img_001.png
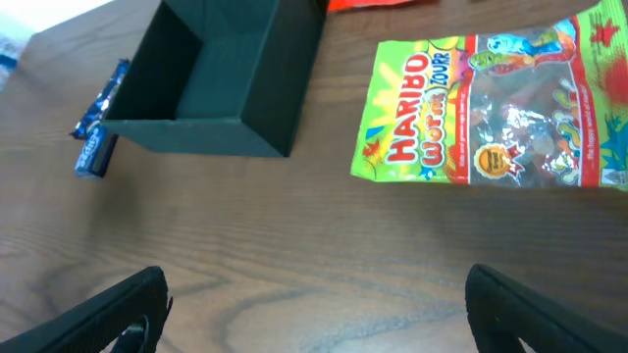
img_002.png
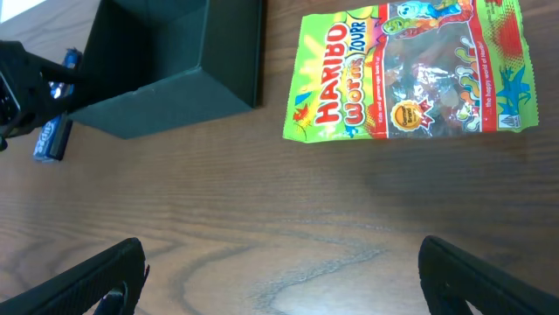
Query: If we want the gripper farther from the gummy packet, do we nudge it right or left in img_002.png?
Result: Left
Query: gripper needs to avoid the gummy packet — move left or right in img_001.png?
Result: Left
